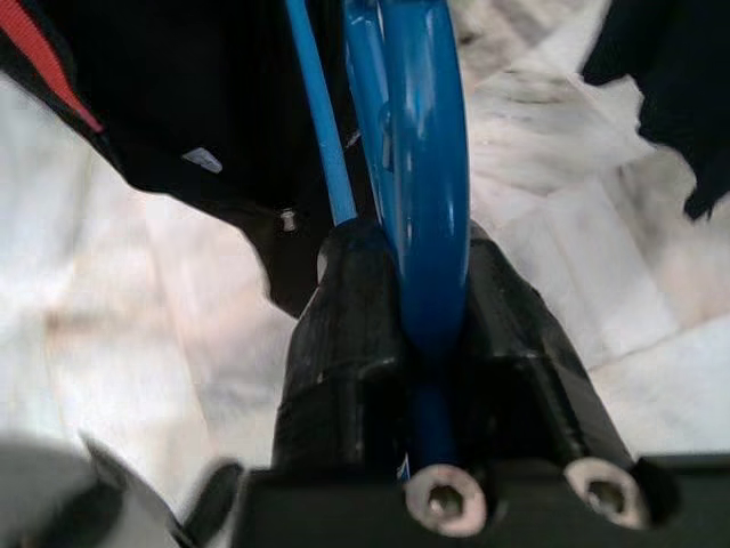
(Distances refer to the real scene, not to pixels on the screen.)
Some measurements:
Calculate the distance from point (452, 531) to point (560, 469). -> 0.7 in
What depth would a depth sensor at the camera report for point (367, 317)? -> 2.4 in
Point (58, 255) or point (452, 531): which one is nearer the camera? -> Point (452, 531)
What's the range from the camera to point (161, 329)? -> 34.0 in
Is point (646, 192) at a shallower depth than point (142, 244)? Write 1 for yes and 0 for no. -> 1
